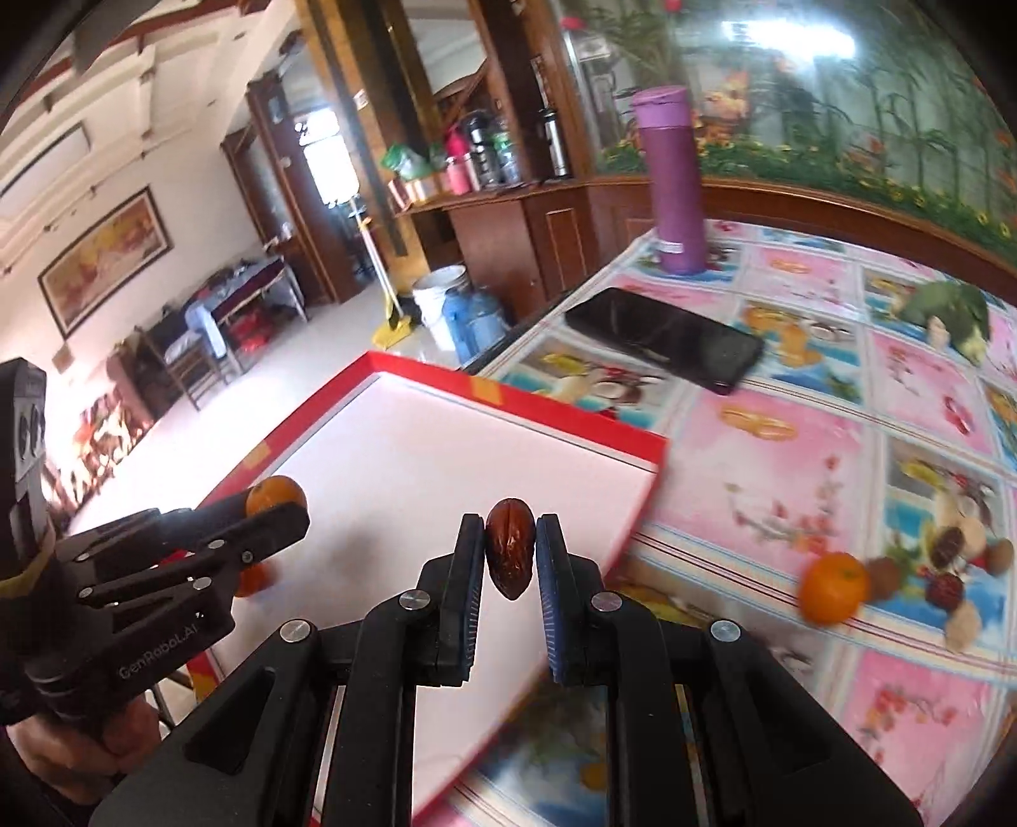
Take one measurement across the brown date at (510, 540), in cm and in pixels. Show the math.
Real span ≈ 3.4 cm
Opposite edges: (510, 497), (510, 600)
Span in pixels = 600 - 497 = 103 px
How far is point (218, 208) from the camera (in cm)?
316.3
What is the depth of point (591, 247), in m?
1.374
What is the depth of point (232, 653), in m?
0.164
